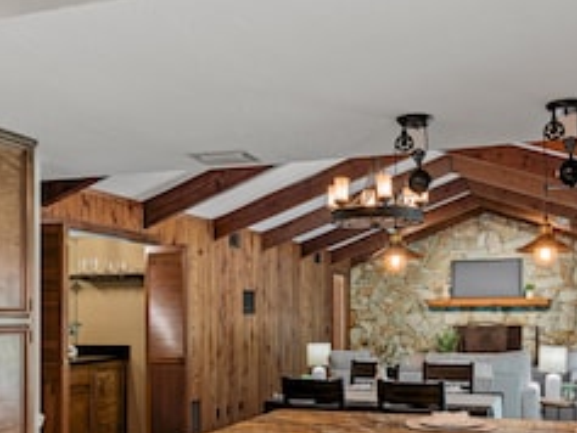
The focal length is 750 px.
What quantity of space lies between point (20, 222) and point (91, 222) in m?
2.51

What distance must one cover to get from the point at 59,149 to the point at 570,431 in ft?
8.87

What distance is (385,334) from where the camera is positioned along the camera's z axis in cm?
1212

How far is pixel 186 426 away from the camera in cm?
717

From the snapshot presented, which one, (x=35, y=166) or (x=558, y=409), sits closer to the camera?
(x=35, y=166)

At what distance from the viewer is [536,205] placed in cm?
952

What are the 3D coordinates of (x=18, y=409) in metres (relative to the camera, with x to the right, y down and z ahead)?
(-1.20, 0.88, 3.34)

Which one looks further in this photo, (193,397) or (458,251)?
(458,251)

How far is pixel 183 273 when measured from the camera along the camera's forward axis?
24.2 ft

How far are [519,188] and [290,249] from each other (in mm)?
3773

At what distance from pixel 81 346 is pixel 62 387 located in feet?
7.88

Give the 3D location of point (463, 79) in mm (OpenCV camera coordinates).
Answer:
(596, -450, 2584)

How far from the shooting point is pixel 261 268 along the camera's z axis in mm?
9296

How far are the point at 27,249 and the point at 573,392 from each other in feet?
20.6

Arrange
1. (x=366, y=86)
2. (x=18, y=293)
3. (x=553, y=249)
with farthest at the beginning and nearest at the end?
(x=553, y=249) → (x=18, y=293) → (x=366, y=86)

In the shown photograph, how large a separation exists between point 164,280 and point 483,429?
16.5 ft

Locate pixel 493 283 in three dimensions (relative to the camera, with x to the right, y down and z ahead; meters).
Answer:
(3.11, 1.04, 11.17)

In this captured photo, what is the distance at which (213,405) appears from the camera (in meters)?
7.73

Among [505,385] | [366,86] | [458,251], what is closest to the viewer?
[366,86]

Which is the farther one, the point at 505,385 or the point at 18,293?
the point at 505,385

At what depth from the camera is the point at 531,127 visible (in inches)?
128

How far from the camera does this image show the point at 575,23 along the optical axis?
2.07 metres

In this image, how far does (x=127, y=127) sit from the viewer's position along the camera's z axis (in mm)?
3364
